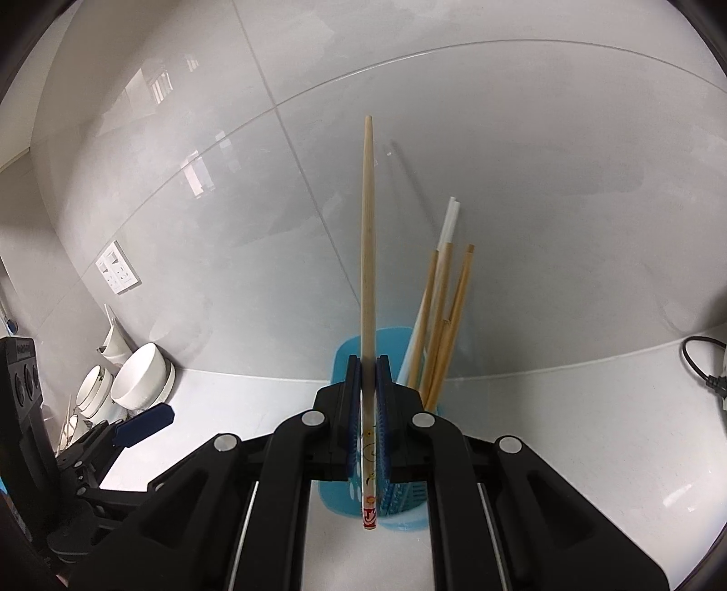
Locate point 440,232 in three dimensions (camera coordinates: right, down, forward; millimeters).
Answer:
(55, -51, 213)

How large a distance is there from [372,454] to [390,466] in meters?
0.062

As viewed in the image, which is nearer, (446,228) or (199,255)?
(446,228)

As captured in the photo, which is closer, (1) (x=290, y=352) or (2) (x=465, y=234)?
(2) (x=465, y=234)

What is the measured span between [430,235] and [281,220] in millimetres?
129

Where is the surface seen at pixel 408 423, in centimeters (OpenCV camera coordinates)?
(1.1, 3.7, 7.7)

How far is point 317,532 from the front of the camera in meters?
0.219

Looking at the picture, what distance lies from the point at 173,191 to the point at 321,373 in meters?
0.306

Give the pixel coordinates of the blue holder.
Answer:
[341,363]

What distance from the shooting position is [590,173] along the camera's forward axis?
14.6cm

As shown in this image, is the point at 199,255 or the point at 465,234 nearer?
the point at 465,234

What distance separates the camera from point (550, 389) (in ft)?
0.869

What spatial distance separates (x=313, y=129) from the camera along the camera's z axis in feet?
0.587

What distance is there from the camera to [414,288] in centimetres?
25.4

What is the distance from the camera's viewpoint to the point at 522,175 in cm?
16.6

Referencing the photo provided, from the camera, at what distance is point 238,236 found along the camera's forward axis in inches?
10.19

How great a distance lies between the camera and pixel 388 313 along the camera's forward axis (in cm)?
28.0

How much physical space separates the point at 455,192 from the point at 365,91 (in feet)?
0.319
